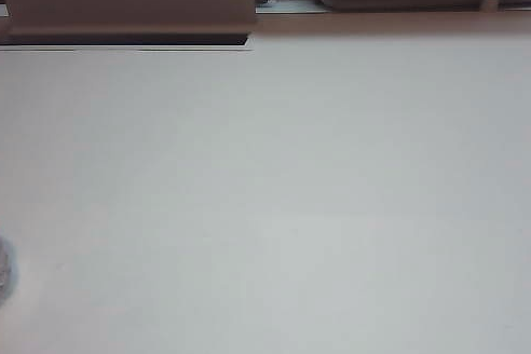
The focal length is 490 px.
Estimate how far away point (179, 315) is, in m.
0.269
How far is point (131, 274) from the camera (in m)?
0.296
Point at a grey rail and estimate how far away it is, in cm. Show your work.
Location: (130, 9)
Edge pixels: (7, 14), (256, 13)
Size in pixels = sqrt((256 - 7)**2 + (14 - 13)**2) = 249 px
Real size ~ 36.6 cm
Depth = focal length * real size / size in pixels = 490 * 36.6 / 249 = 72.0 cm
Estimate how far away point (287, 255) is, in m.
0.303
